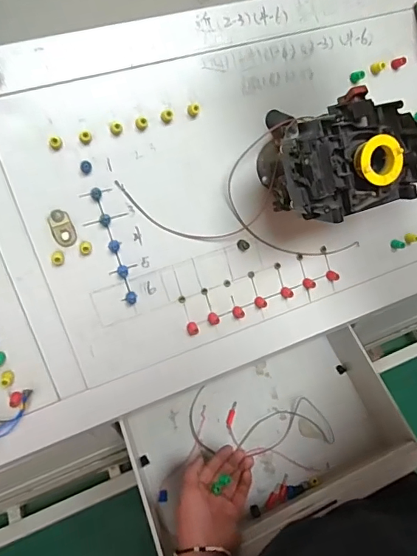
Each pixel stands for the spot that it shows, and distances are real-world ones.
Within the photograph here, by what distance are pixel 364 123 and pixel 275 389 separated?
1.616 feet

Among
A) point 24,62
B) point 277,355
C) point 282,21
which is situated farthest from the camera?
point 277,355

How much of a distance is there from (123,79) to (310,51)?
251 mm

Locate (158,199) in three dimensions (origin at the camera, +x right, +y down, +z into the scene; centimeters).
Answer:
(-6.2, -10.0, 56.0)

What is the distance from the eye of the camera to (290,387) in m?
0.771

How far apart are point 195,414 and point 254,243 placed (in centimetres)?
32.3

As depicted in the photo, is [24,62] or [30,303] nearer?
[24,62]

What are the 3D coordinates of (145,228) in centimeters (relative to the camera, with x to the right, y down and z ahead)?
(-7.8, -6.3, 56.3)

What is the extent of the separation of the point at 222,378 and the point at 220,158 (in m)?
0.392

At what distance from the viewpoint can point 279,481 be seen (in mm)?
712

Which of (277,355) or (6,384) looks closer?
(6,384)

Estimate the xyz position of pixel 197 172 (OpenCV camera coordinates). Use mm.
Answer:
(-14, -136, 566)

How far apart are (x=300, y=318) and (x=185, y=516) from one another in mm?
366

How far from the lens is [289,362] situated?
793 millimetres

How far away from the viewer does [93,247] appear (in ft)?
1.802

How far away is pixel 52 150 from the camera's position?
0.515 meters

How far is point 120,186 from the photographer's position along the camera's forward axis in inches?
21.41

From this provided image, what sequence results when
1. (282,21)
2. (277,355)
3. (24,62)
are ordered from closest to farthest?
(24,62)
(282,21)
(277,355)

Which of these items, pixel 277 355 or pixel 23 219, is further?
pixel 277 355

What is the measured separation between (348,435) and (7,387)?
51.4cm

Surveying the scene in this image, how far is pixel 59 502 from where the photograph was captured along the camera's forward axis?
136.4cm

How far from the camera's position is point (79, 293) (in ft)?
1.839

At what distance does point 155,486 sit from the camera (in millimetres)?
713
